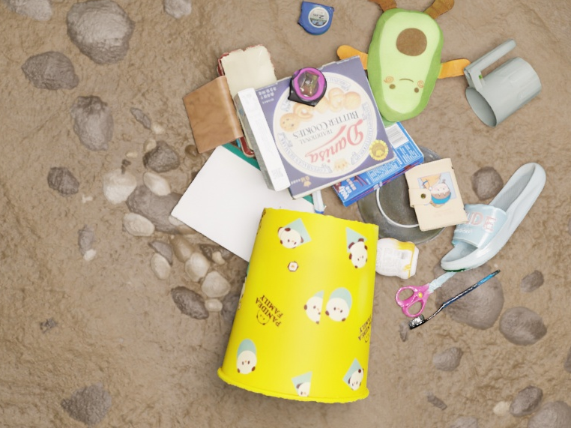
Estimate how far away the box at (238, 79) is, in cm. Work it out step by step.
Edges: (224, 53), (252, 155)
Actual size across the view ≈ 17.2 cm
Size in the image = sqrt((252 - 224)^2 + (155 - 53)^2) = 106 px
Focal length ≈ 690 px
Distance from the camera = focal length * actual size / size in the image = 690 * 17.2 / 106 = 112.0 cm
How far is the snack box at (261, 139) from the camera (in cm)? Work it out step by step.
Edges: (241, 90), (279, 190)
Actual size across the view ≈ 16.3 cm
Size in the image = sqrt((279 - 241)^2 + (190 - 90)^2) = 107 px
Distance from the camera = focal length * actual size / size in the image = 690 * 16.3 / 107 = 105.1 cm
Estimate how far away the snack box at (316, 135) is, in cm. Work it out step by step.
Edges: (290, 78), (328, 187)
Actual size across the view ≈ 18.3 cm
Size in the image = sqrt((328 - 290)^2 + (187 - 78)^2) = 115 px
Distance from the camera = focal length * actual size / size in the image = 690 * 18.3 / 115 = 109.8 cm
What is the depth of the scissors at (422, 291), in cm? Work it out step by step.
Edges: (450, 271), (410, 318)
Actual size across the view ≈ 10.6 cm
Size in the image = sqrt((450 - 410)^2 + (318 - 271)^2) = 62 px
Distance from the camera = focal length * actual size / size in the image = 690 * 10.6 / 62 = 118.0 cm
